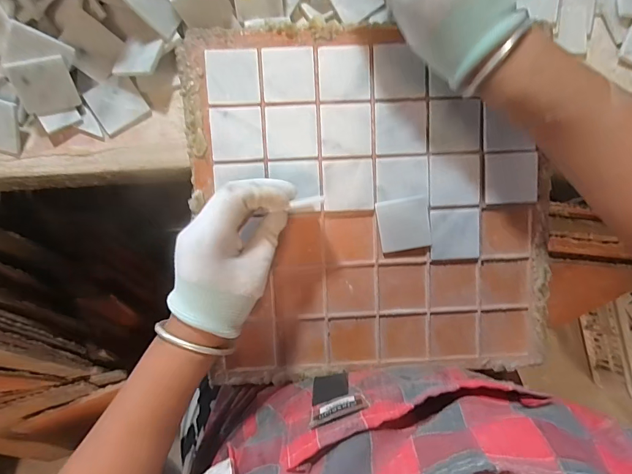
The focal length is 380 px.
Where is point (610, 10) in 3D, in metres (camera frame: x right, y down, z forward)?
(0.312, -0.241, 0.404)

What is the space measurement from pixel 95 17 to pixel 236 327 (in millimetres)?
335

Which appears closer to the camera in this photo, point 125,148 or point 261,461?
point 261,461

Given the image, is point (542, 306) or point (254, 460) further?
point (542, 306)

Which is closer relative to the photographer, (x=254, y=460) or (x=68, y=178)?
(x=254, y=460)

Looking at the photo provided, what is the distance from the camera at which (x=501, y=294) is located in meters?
0.383

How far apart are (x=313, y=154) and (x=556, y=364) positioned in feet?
3.299

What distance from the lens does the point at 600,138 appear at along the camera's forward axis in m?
0.261

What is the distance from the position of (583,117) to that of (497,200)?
4.68 inches

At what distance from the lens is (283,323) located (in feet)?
1.240

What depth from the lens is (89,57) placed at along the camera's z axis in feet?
1.231

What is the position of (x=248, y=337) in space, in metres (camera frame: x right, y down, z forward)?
(-0.067, 0.100, 0.378)

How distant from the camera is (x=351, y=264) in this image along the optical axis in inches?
14.79

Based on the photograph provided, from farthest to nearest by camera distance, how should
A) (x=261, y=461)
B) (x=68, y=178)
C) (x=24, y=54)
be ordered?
(x=68, y=178)
(x=24, y=54)
(x=261, y=461)

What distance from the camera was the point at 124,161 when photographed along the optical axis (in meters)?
0.388

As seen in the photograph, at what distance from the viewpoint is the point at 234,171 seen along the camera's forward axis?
0.360 m

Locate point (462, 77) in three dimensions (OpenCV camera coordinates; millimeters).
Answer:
(114, -125, 298)

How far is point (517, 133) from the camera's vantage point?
1.174 ft

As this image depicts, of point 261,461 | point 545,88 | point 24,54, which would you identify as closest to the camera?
point 261,461

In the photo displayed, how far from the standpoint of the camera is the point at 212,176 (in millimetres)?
362

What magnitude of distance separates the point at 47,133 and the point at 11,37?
0.086m

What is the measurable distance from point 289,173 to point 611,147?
0.249 m
